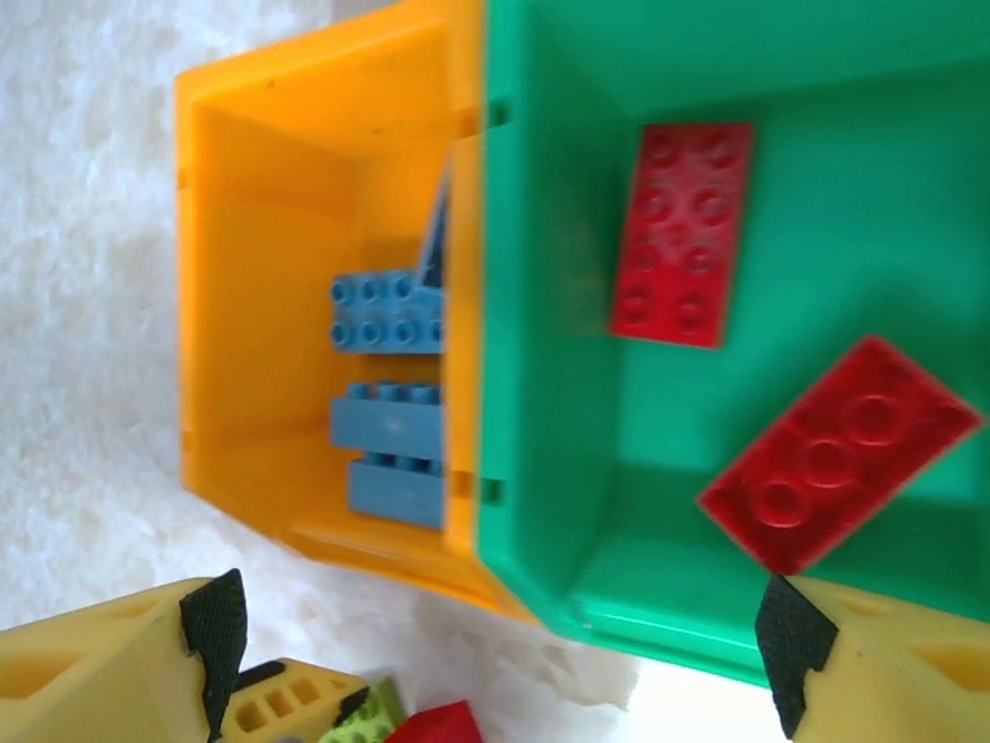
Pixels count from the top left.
Q1. Which one's closer to the fingers, the small red lego located at x=692, y=169 or the longer red lego located at x=877, y=417?
A1. the longer red lego

Q2. Which direction and how far sideways to align the fingertips with the blue brick located at x=399, y=421? Roughly is fine.
A2. 34 millimeters to the left

Q3. vertical gripper-frame offset to the green bin located at x=863, y=93? Roughly is fine.
A3. 71 millimeters up

Q4. The blue brick located at x=399, y=421 — depth? Roughly is fine.
A4. 217 millimeters

Q5. Tell me whether the jaws would still fall short of the green bin located at x=863, y=93 once pushed 300 millimeters along their axis. True or false?
A5. false

